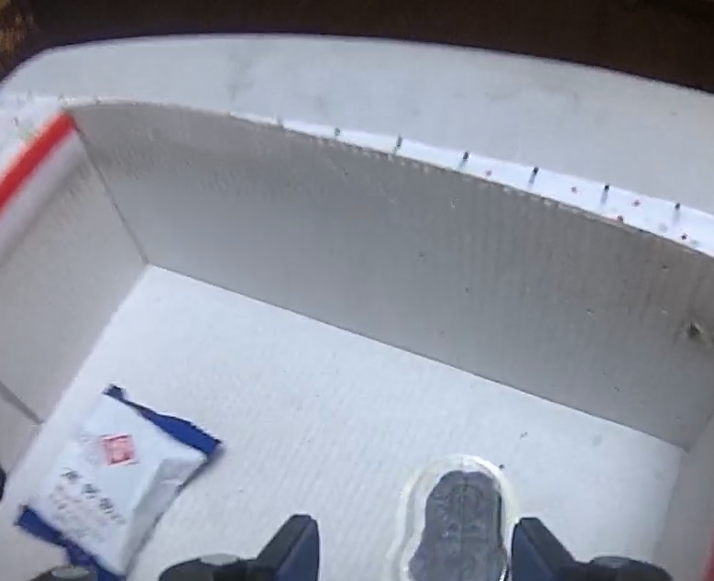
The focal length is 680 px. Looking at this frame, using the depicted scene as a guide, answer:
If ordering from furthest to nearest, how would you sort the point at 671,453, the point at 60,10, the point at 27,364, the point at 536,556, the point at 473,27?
1. the point at 60,10
2. the point at 473,27
3. the point at 27,364
4. the point at 671,453
5. the point at 536,556

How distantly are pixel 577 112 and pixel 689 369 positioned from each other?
0.21 metres

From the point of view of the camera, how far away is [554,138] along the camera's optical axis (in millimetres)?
364

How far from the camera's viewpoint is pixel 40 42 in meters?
2.05

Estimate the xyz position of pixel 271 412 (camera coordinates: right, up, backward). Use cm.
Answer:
(-3.7, -5.1, -28.6)

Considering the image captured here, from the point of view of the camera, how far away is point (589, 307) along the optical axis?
215 mm

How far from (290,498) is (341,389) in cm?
5.2

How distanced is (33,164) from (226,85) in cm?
20.2

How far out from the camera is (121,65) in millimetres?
479

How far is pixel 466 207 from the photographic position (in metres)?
0.21

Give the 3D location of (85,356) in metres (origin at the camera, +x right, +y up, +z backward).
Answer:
(-0.135, -0.030, -0.320)

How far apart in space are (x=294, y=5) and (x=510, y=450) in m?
1.85

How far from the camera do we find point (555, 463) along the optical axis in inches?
9.99

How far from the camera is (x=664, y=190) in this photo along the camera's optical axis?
33.2cm

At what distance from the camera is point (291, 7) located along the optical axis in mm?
1860

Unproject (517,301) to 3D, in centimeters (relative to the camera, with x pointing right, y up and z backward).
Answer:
(5.5, -0.3, -23.2)

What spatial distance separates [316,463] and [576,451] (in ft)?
0.34

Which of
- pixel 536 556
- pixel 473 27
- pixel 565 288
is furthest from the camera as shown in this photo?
pixel 473 27

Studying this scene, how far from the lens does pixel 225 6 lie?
1.93 meters

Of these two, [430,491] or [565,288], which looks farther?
[430,491]

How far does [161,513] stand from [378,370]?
110mm

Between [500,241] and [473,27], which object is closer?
[500,241]

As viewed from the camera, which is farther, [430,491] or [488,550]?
[430,491]
